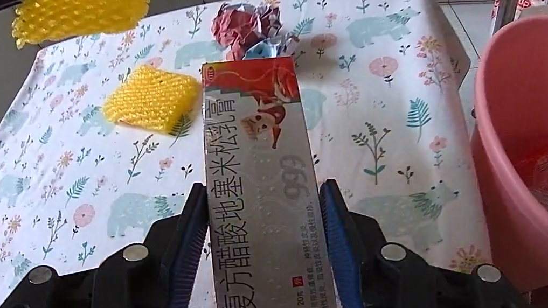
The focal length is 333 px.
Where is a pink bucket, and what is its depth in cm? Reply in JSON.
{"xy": [527, 94], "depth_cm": 25.9}
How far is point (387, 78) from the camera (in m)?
0.24
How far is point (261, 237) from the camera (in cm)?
10.4
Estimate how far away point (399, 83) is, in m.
0.23
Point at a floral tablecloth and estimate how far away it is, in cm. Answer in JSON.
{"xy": [382, 138], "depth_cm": 20.6}
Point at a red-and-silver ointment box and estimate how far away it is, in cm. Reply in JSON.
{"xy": [263, 202], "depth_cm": 11.1}
